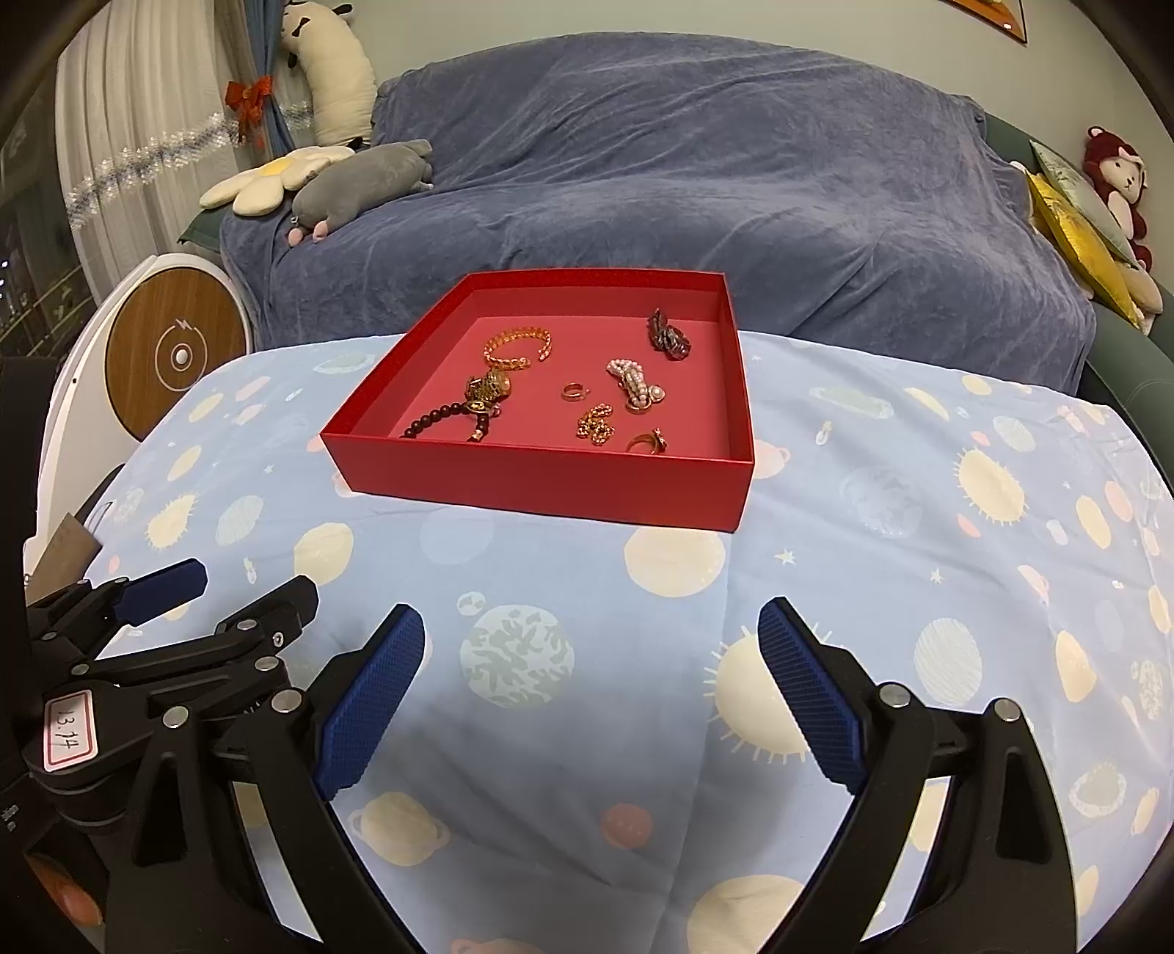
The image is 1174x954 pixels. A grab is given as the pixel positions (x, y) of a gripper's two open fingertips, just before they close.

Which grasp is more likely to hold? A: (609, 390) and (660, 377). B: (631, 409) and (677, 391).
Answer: A

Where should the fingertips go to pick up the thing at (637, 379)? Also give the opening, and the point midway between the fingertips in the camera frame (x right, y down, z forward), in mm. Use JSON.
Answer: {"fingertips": [[608, 390], [658, 374]], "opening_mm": 41, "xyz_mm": [34, -69, 321]}

